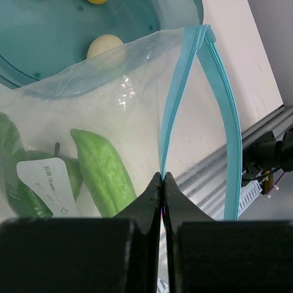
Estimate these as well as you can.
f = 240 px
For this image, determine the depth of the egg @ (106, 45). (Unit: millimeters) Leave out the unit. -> 344
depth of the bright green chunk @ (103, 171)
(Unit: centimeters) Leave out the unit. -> 25.8
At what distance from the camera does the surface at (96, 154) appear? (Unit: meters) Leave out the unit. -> 0.258
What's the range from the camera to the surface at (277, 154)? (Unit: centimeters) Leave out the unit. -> 50.3
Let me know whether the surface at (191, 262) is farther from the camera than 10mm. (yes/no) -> yes
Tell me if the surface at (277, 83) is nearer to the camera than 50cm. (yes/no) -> no
